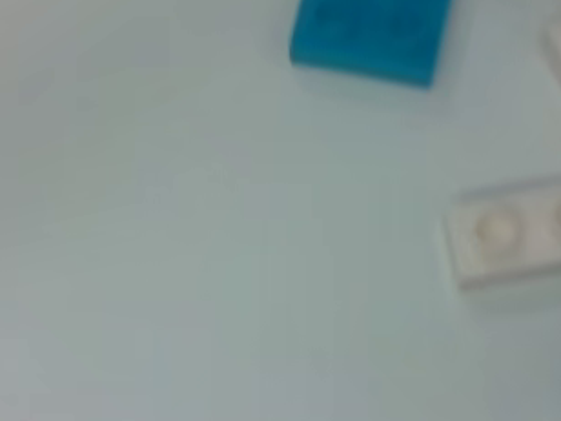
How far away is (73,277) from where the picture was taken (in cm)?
23.0

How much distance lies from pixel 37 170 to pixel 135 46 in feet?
0.115

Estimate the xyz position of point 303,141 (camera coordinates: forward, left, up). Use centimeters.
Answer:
(23.7, -0.5, 1.5)

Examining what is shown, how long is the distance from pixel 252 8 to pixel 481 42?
5.0cm

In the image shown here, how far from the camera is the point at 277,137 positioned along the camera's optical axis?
237mm

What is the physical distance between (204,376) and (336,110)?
6.4cm

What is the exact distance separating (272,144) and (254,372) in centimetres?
4.9

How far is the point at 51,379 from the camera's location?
0.224 metres

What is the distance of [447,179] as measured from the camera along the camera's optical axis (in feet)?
0.765

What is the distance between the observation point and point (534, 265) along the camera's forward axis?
0.221 m

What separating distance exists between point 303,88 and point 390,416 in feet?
0.239

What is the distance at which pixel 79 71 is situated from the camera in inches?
9.59

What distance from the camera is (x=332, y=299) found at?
0.227 metres

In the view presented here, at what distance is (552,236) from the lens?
0.221 metres

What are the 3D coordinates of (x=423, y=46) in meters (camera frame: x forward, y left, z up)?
(0.232, -0.030, 0.034)

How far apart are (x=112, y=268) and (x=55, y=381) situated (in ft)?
0.086

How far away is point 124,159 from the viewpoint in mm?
237

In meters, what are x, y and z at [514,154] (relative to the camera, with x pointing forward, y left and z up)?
(0.234, -0.049, 0.012)
